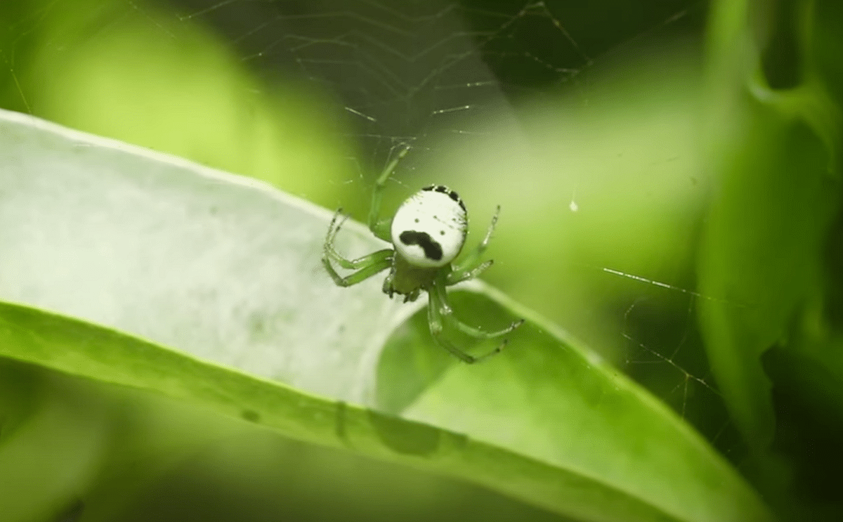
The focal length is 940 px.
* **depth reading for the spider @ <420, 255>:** 6.9 cm
